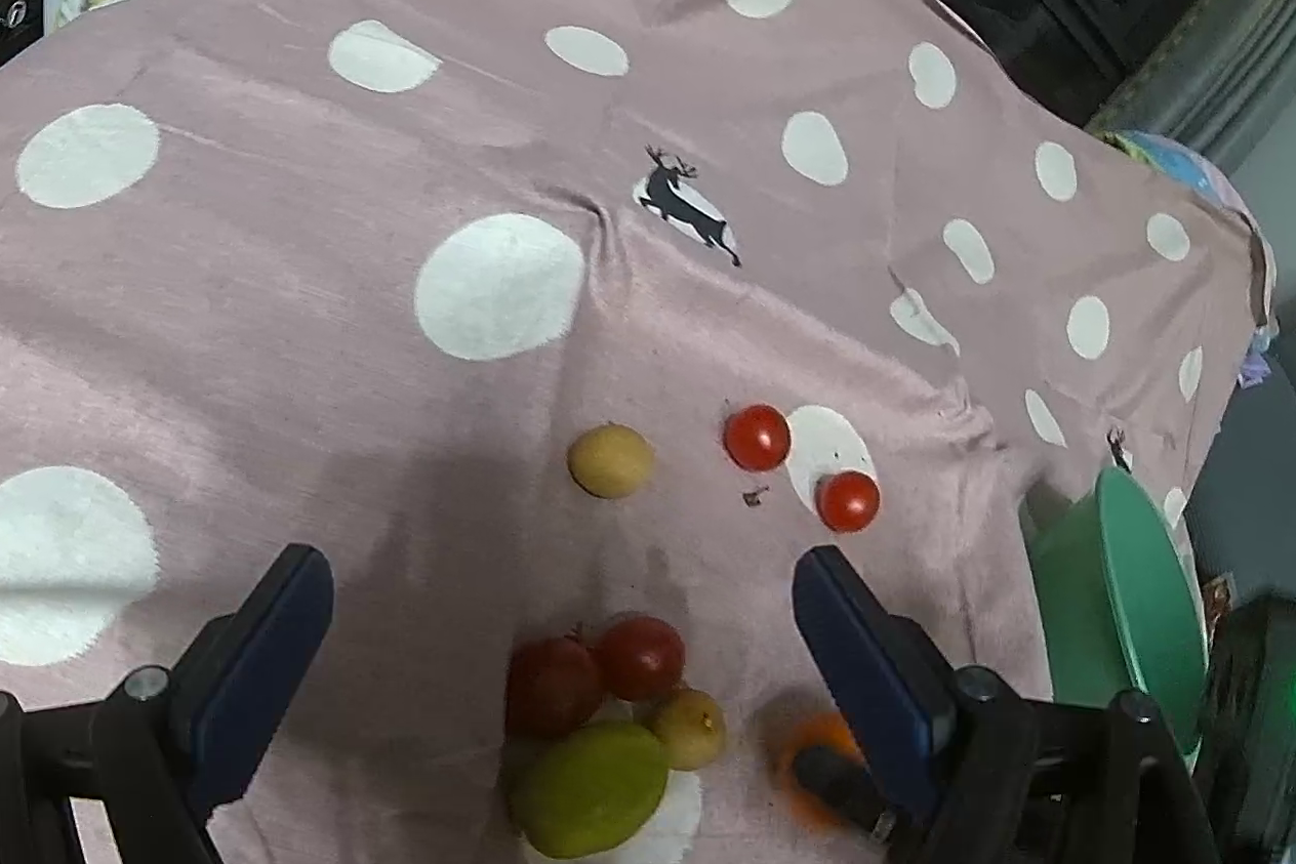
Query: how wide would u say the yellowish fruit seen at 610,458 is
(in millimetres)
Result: ~27mm
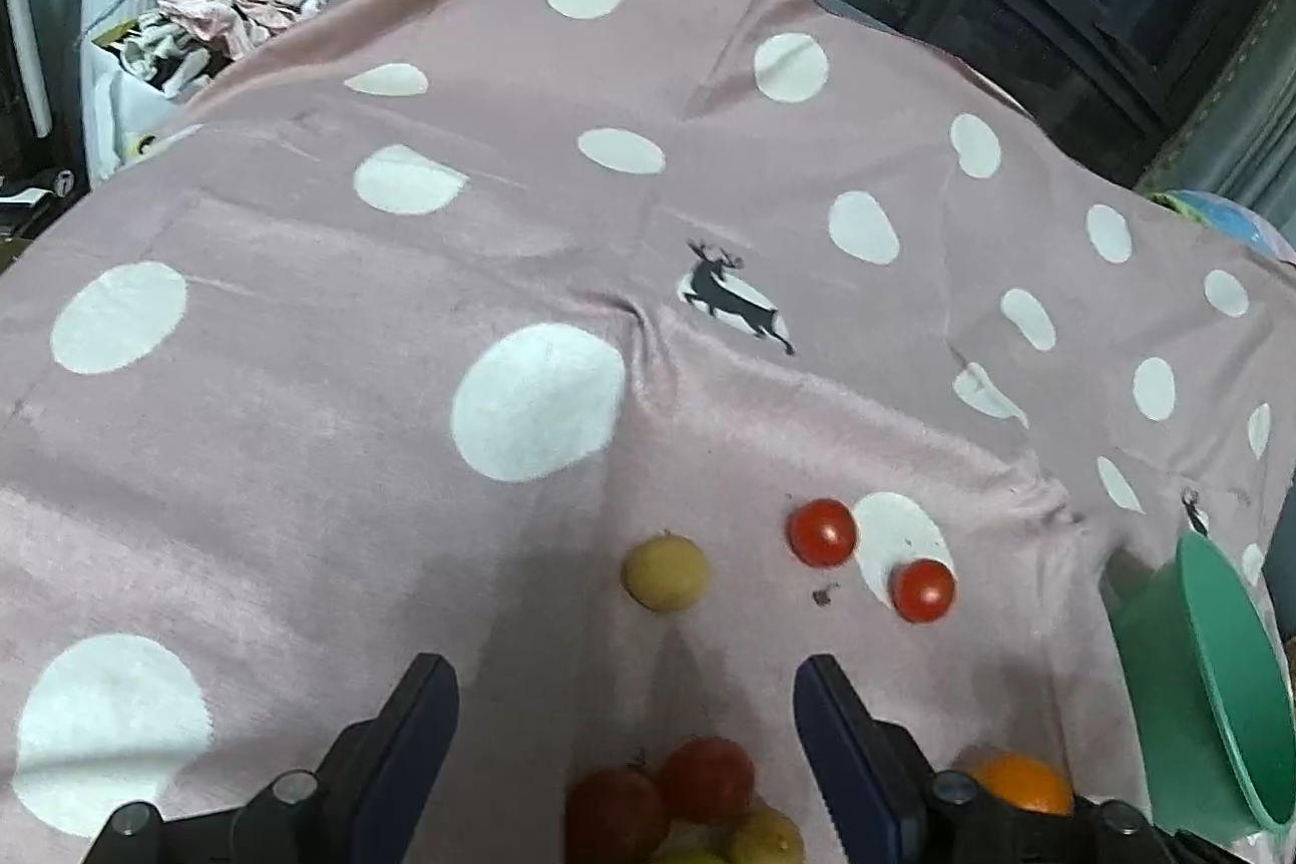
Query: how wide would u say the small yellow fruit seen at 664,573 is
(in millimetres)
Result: ~27mm
